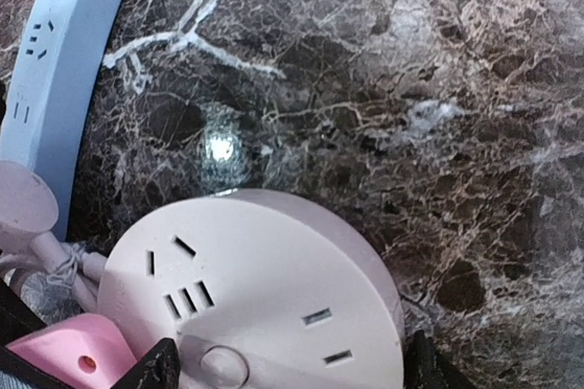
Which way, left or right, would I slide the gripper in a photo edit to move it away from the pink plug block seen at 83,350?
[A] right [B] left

[A]

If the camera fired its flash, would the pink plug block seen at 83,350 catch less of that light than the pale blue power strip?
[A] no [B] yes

[A]

